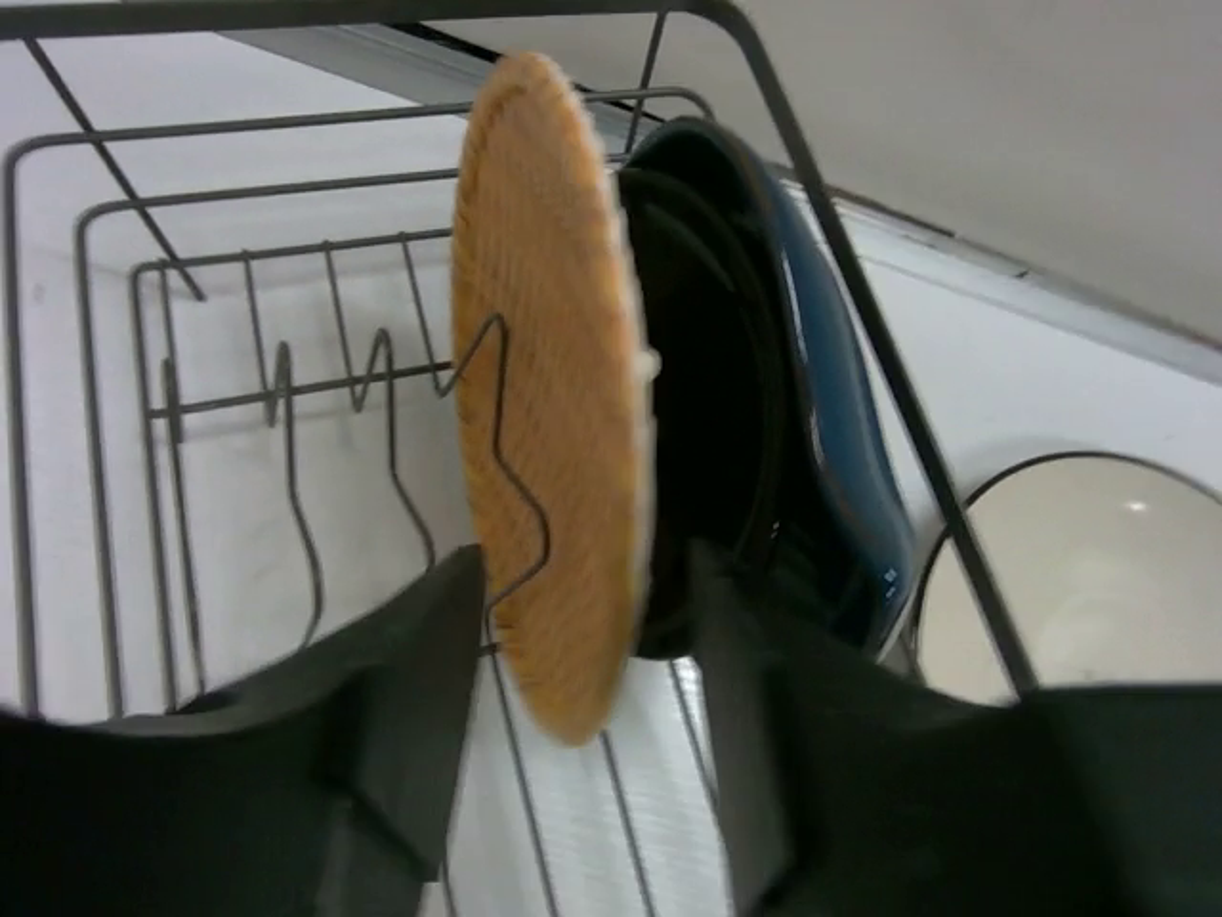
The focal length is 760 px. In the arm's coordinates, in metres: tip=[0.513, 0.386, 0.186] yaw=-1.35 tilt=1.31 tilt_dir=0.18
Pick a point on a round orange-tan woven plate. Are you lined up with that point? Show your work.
Round orange-tan woven plate: at (543, 457)
Going straight down, the gripper lands at: (552, 639)
Offset right in the picture ≈ -0.007 m
Offset up in the picture ≈ 0.042 m
Picture right, in the arm's axes = (cos(yaw), sin(yaw)) = (cos(-1.35), sin(-1.35)) = (0.219, -0.976)
Picture up, in the arm's axes = (-sin(yaw), cos(yaw)) = (0.976, 0.219)
Move = offset right × picture right + offset up × picture up = -0.007 × (0.219, -0.976) + 0.042 × (0.976, 0.219) = (0.039, 0.016) m
Goal = tip + move = (0.513, 0.386) + (0.039, 0.016) = (0.552, 0.402) m
Length of the move = √(0.039² + 0.016²) = 0.042 m
Lined up (within 0.02 m)? 0.042 ≥ 0.02, so no
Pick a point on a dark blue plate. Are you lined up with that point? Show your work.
Dark blue plate: at (842, 457)
Going straight down, the gripper lands at: (552, 639)
Offset right in the picture ≈ 0.052 m
Offset up in the picture ≈ 0.022 m
Picture right, in the arm's axes = (cos(yaw), sin(yaw)) = (cos(-1.35), sin(-1.35)) = (0.219, -0.976)
Picture up, in the arm's axes = (-sin(yaw), cos(yaw)) = (0.976, 0.219)
Move = offset right × picture right + offset up × picture up = 0.052 × (0.219, -0.976) + 0.022 × (0.976, 0.219) = (0.033, -0.046) m
Goal = tip + move = (0.513, 0.386) + (0.033, -0.046) = (0.546, 0.340) m
Length of the move = √(0.033² + (-0.046)²) = 0.057 m
Lined up (within 0.02 m)? 0.057 ≥ 0.02, so no
